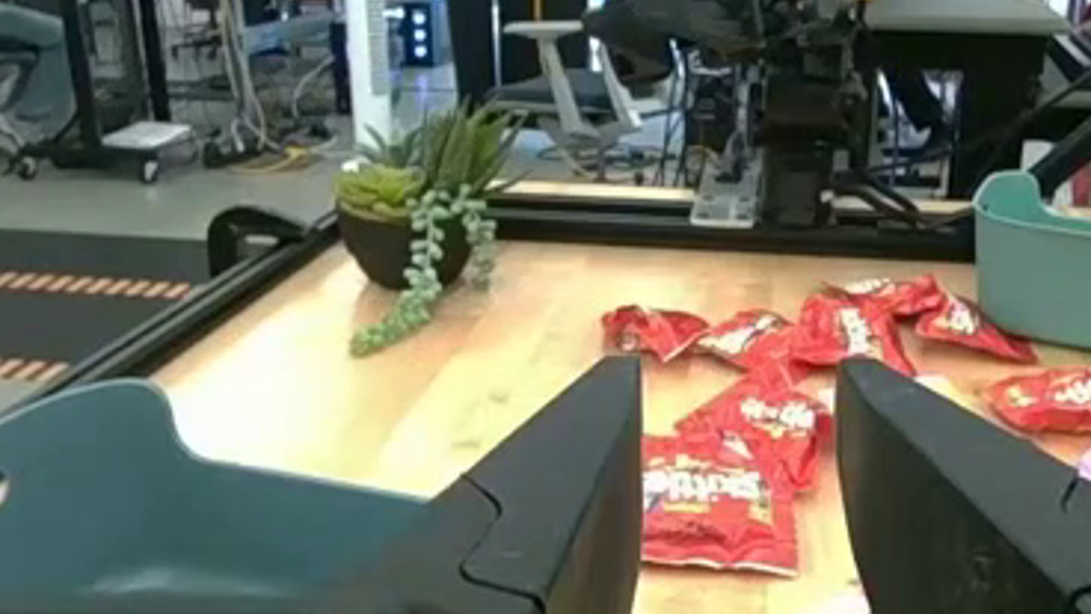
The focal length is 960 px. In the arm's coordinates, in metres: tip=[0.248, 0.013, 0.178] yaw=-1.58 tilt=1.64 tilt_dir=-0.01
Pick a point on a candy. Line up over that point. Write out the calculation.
Candy: at (1068, 398)
Going straight down, the gripper lands: below the picture
Offset right in the picture ≈ 0.195 m
Offset up in the picture ≈ 0.356 m
Picture right, in the arm's axes = (cos(yaw), sin(yaw)) = (cos(-1.58), sin(-1.58)) = (-0.009, -1.000)
Picture up, in the arm's axes = (-sin(yaw), cos(yaw)) = (1.000, -0.009)
Move = offset right × picture right + offset up × picture up = 0.195 × (-0.009, -1.000) + 0.356 × (1.000, -0.009) = (0.354, -0.198) m
Goal = tip + move = (0.248, 0.013) + (0.354, -0.198) = (0.602, -0.185) m
Distance to move = √(0.354² + (-0.198)²) = 0.406 m
Lined up before moving (within 0.02 m)? 0.406 ≥ 0.02, so no
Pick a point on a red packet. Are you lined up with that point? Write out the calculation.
Red packet: at (718, 502)
Going straight down, the gripper lands: below the picture
Offset right in the picture ≈ 0.008 m
Offset up in the picture ≈ 0.250 m
Picture right, in the arm's axes = (cos(yaw), sin(yaw)) = (cos(-1.58), sin(-1.58)) = (-0.009, -1.000)
Picture up, in the arm's axes = (-sin(yaw), cos(yaw)) = (1.000, -0.009)
Move = offset right × picture right + offset up × picture up = 0.008 × (-0.009, -1.000) + 0.250 × (1.000, -0.009) = (0.250, -0.010) m
Goal = tip + move = (0.248, 0.013) + (0.250, -0.010) = (0.498, 0.003) m
Distance to move = √(0.250² + (-0.010)²) = 0.250 m
Lined up (within 0.02 m)? 0.250 ≥ 0.02, so no
